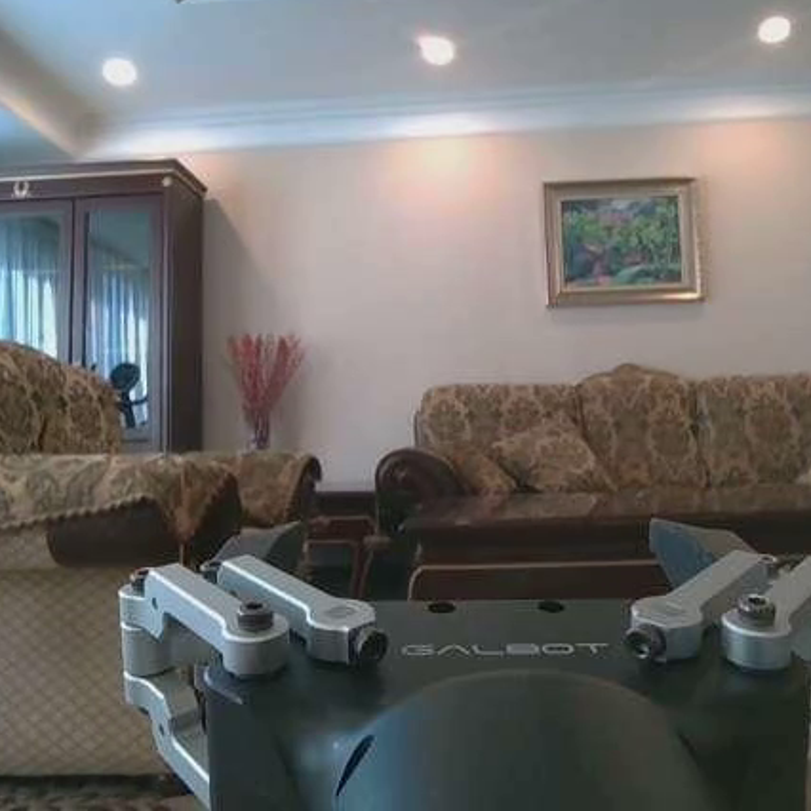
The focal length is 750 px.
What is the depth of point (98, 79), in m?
3.66
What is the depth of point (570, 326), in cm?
379.4
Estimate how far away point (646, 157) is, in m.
3.87
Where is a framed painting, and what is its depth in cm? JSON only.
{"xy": [625, 242], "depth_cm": 381.5}
